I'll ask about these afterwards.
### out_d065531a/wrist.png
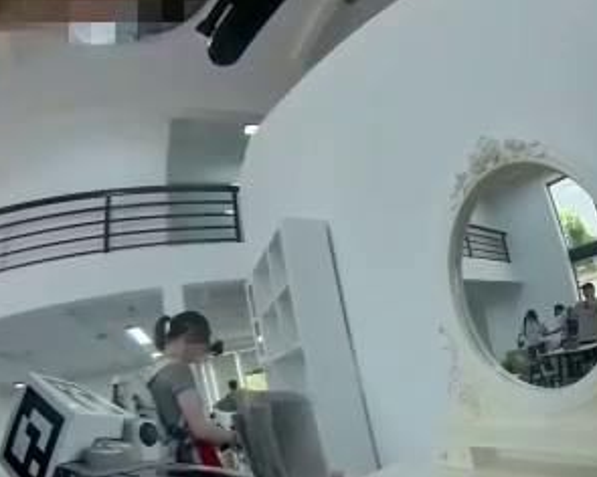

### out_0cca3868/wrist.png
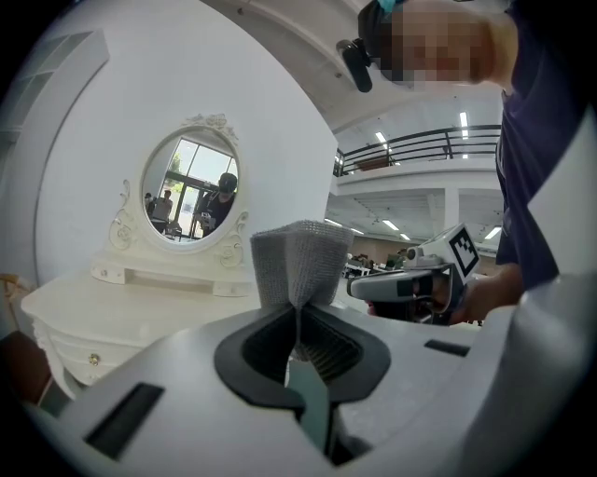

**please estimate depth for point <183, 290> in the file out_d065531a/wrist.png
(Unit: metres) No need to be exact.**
3.3

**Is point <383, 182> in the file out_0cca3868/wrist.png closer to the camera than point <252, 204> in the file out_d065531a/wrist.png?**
yes

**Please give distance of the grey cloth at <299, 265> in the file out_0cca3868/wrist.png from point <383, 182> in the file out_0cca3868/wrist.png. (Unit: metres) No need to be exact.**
3.0

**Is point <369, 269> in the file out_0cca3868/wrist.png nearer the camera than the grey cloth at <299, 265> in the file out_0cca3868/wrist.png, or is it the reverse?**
grey cloth at <299, 265> in the file out_0cca3868/wrist.png

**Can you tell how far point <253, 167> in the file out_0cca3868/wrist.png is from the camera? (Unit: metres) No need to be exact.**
0.7

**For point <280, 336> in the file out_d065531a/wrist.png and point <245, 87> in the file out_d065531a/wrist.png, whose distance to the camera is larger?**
point <245, 87> in the file out_d065531a/wrist.png

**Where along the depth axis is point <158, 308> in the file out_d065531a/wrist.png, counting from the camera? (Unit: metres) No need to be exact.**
3.6

